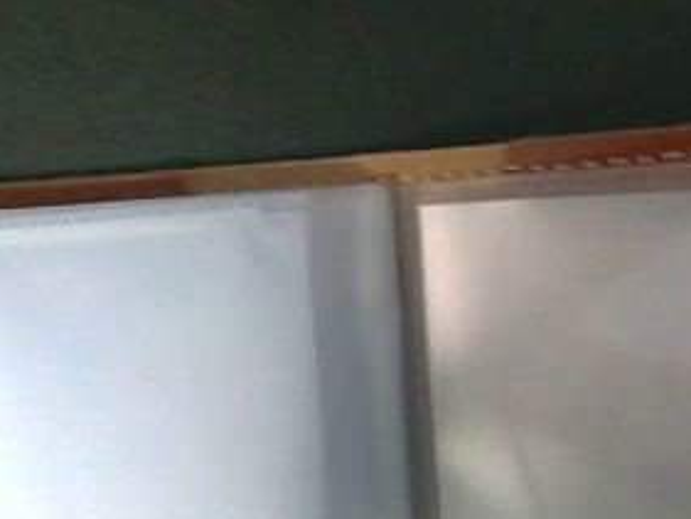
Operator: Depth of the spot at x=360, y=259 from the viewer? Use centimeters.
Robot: approx. 12 cm
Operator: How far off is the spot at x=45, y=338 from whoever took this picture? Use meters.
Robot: approx. 0.13 m
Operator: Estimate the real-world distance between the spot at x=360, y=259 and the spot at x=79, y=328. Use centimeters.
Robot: approx. 4 cm
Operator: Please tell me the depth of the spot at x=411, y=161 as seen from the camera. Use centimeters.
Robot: approx. 12 cm
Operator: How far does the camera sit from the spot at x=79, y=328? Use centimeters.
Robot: approx. 12 cm
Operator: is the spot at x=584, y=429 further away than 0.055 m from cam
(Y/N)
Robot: Y
